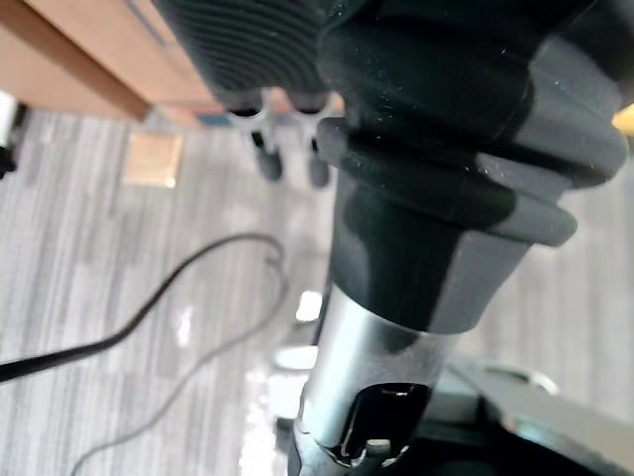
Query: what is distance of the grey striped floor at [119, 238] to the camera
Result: 67.1cm
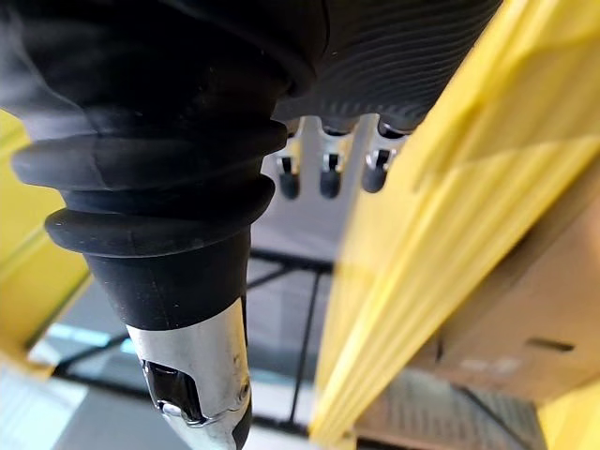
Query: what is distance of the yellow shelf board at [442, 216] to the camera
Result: 17.6cm
